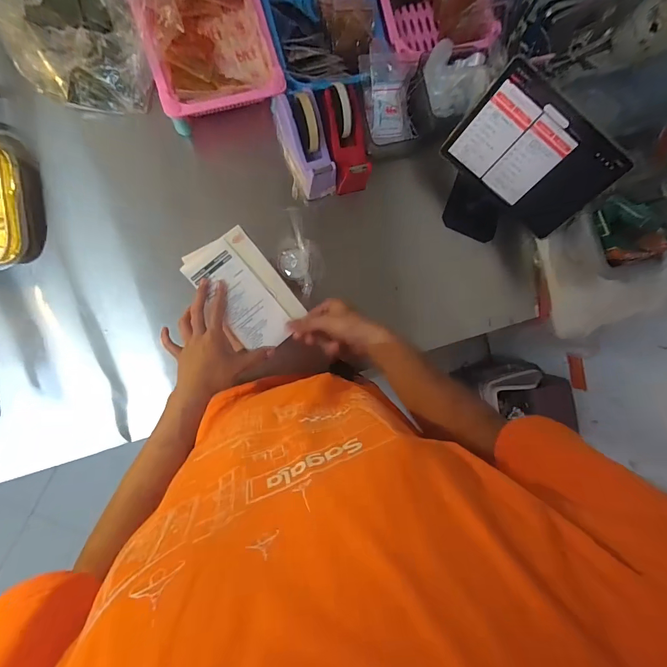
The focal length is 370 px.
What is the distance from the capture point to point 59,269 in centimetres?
67.1

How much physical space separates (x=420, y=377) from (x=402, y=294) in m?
0.490

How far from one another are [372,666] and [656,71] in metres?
1.043

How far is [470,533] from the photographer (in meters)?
0.193

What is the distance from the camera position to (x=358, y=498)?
0.732 ft

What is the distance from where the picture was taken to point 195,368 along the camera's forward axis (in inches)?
19.91

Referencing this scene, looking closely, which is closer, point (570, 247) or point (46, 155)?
point (46, 155)

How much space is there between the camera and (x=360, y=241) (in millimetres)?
891

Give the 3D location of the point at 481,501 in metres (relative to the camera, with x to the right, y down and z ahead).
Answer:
(0.086, 0.098, 0.213)

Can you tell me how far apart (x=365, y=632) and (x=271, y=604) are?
0.050 metres

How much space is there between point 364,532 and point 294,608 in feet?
0.163

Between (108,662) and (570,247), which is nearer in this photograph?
(108,662)

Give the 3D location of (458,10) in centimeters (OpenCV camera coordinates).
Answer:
(22.2, -57.5, 65.2)

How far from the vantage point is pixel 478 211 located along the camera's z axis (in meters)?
0.727

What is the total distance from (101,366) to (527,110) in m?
0.905

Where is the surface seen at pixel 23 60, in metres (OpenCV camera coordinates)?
(-0.483, -0.426, 0.571)

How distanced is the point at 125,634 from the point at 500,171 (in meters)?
0.747

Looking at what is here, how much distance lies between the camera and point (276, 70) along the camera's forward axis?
2.003ft

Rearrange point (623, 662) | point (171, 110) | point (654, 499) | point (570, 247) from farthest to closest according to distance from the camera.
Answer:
point (570, 247)
point (171, 110)
point (654, 499)
point (623, 662)

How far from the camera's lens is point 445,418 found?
1.437ft

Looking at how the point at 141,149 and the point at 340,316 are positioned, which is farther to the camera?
the point at 141,149

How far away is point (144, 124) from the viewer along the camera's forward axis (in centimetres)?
73.6

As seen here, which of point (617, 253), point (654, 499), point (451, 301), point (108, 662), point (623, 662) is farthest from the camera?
point (451, 301)
